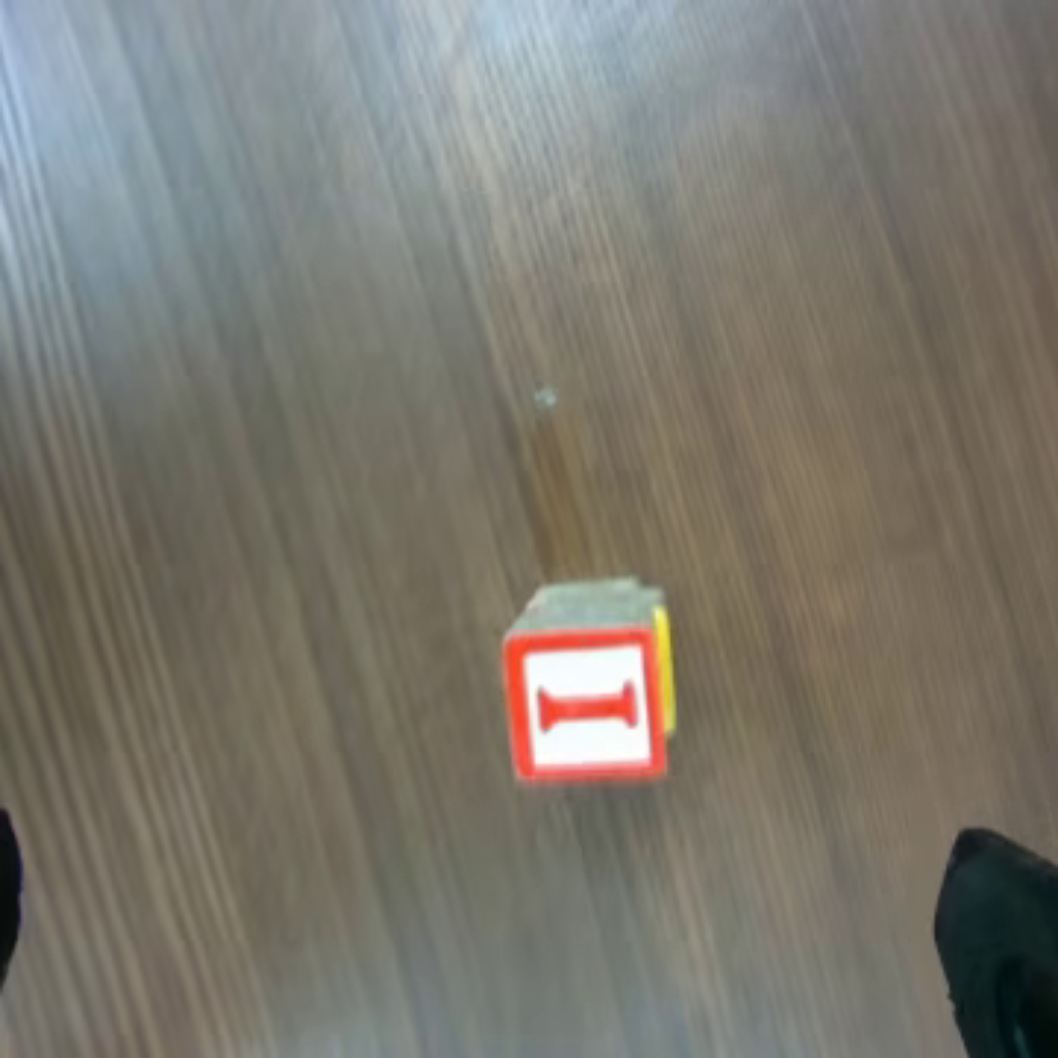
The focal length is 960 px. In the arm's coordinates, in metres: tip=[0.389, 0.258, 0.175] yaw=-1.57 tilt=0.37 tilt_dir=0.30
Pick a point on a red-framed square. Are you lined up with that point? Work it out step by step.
Red-framed square: at (551, 642)
Going straight down, the gripper lands at: (534, 674)
Gap right in the picture: about 0.003 m
Gap up in the picture: about 0.007 m
Picture right, in the arm's axes = (cos(yaw), sin(yaw)) = (cos(-1.57), sin(-1.57)) = (0.001, -1.000)
Picture up, in the arm's axes = (-sin(yaw), cos(yaw)) = (1.000, 0.001)
Move = gap right * picture right + gap up * picture up = 0.003 * (0.001, -1.000) + 0.007 * (1.000, 0.001) = (0.007, -0.003) m
Goal = tip + move = (0.389, 0.258) + (0.007, -0.003) = (0.396, 0.255) m
Length of the move = sqrt(0.007^2 + (-0.003)^2) = 0.008 m
Lined up (within 0.02 m)? 0.008 < 0.02, so yes
